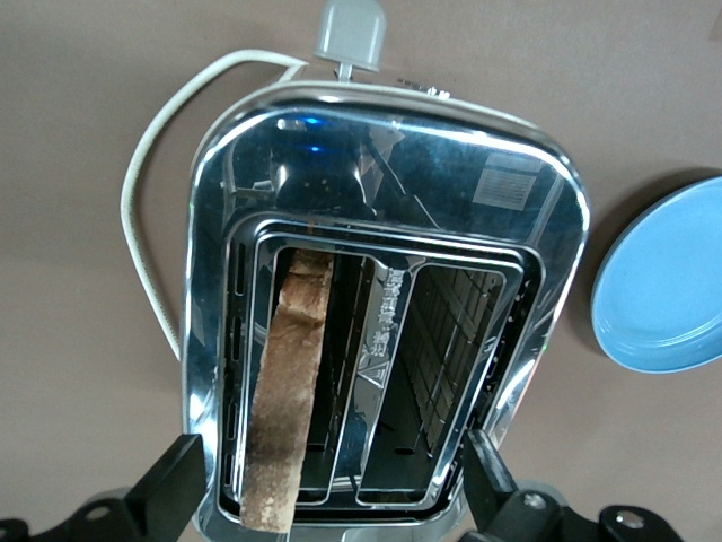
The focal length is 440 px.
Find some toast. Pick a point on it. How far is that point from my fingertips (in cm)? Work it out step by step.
Where the fingertips would meet: at (337, 441), depth ~ 16.4 cm
Toast: at (288, 384), depth ~ 13.8 cm
Forward = object depth - fingertip depth = 13.8 - 16.4 = -2.6 cm
Right of the fingertips ~ -1.4 cm
Down from the fingertips ~ -2.8 cm
Total distance = sqrt(forward**2 + right**2 + down**2) = sqrt((-2.6)**2 + (-1.4)**2 + (-2.8)**2) = 4.1 cm
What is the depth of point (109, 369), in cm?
38.0
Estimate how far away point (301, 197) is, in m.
0.146
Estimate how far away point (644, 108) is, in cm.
33.0
